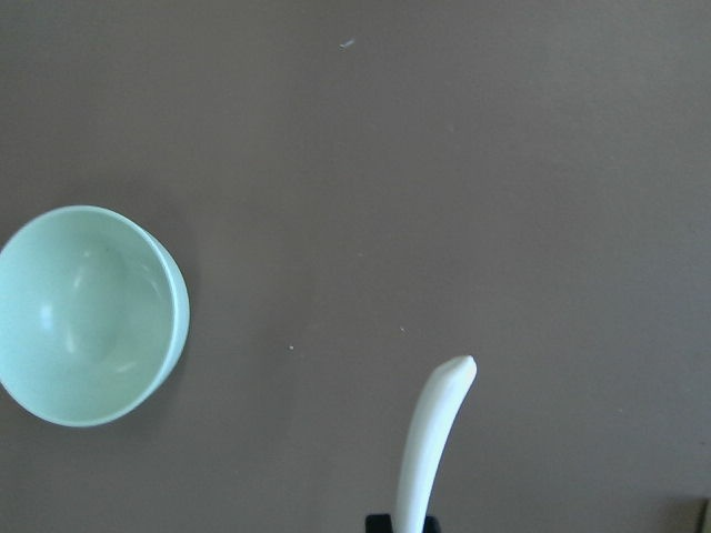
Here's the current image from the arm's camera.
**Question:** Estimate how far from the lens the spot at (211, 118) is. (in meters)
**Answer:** 0.369

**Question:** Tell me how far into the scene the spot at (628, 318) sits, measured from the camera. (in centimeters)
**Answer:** 31.9

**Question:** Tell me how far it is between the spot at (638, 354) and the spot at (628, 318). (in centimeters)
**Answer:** 2.3

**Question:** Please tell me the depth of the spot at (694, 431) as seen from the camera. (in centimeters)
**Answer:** 30.9

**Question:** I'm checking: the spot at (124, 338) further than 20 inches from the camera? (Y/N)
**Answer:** N.

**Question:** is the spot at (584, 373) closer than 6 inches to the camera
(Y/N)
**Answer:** N.

